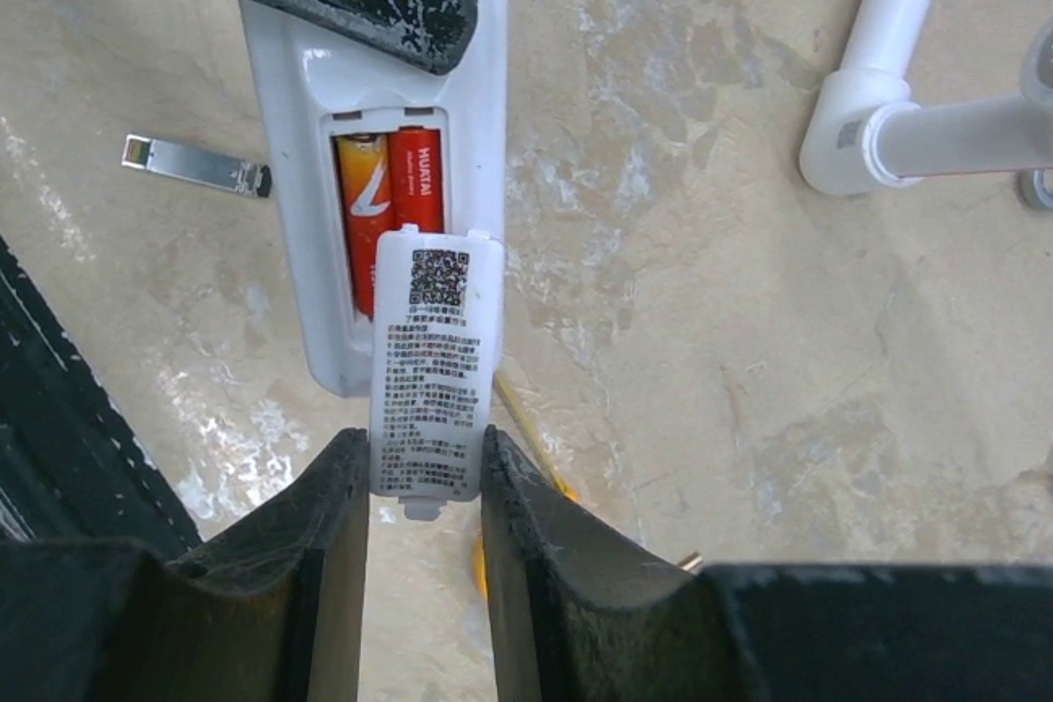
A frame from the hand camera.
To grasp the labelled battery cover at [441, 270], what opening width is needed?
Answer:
23 millimeters
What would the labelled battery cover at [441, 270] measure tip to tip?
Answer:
56 millimeters
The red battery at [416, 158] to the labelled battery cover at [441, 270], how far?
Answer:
23 millimeters
